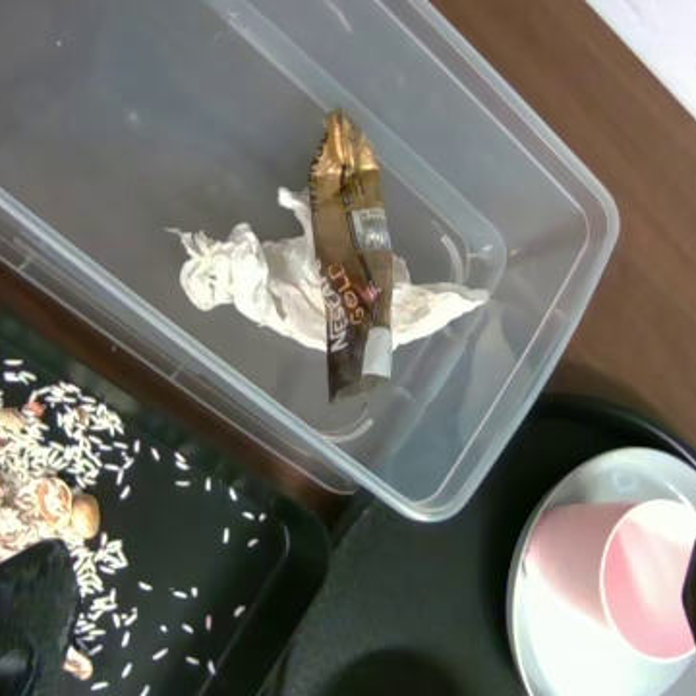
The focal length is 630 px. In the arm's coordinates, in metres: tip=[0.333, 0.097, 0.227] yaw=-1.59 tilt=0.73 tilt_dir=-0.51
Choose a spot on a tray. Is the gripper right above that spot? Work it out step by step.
Tray: pixel (254, 579)
Spot straight below the gripper: (198, 492)
Error right in the image ≈ 0.030 m
Error up in the image ≈ -0.043 m
Image right, in the arm's axes = (cos(yaw), sin(yaw)) = (cos(-1.59), sin(-1.59)) = (-0.019, -1.000)
Image up, in the arm's axes = (-sin(yaw), cos(yaw)) = (1.000, -0.019)
Move = error right × image right + error up × image up = 0.030 × (-0.019, -1.000) + (-0.043) × (1.000, -0.019) = (-0.044, -0.029) m
New position = tip + move = (0.333, 0.097) + (-0.044, -0.029) = (0.289, 0.068) m
Length of the move = √((-0.044)² + (-0.029)²) = 0.053 m
Lined up (within 0.02 m)? 0.053 ≥ 0.02, so no
